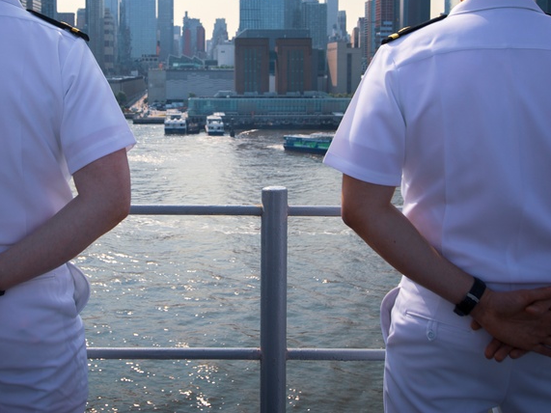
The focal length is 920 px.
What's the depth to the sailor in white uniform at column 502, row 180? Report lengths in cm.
160.5cm.
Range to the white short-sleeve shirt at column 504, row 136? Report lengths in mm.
1606mm.
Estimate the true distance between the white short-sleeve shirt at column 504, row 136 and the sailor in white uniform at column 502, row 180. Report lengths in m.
0.078m.
